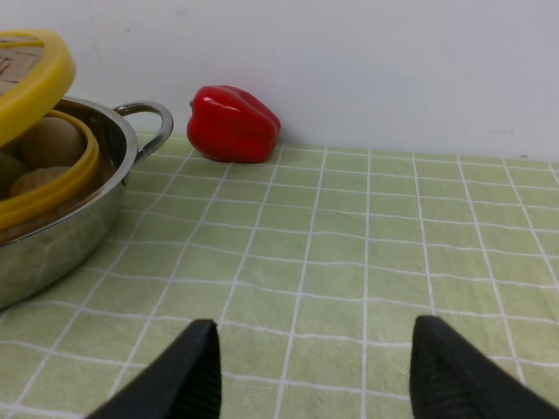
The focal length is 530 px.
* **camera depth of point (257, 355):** 12 inches
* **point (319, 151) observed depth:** 22 inches
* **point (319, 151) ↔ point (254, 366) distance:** 12 inches
